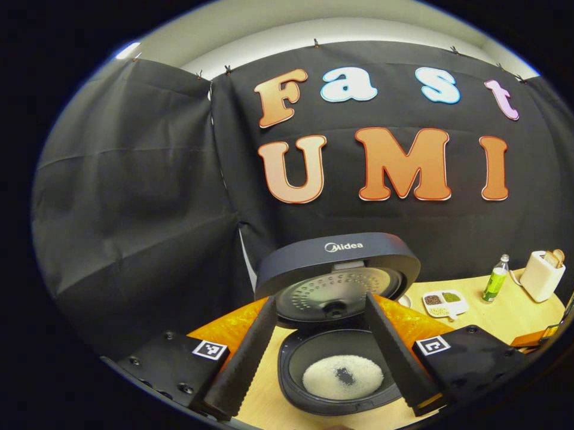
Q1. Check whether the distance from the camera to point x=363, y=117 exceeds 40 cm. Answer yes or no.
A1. Yes

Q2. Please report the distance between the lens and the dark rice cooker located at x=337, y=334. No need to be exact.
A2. 30 cm

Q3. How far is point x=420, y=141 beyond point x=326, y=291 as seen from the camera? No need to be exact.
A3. 24 cm

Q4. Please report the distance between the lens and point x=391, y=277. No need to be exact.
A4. 22 cm

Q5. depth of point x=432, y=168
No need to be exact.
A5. 50 cm

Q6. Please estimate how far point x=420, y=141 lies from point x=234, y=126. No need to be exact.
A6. 93 cm

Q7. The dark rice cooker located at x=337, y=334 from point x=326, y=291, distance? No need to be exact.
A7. 16 cm

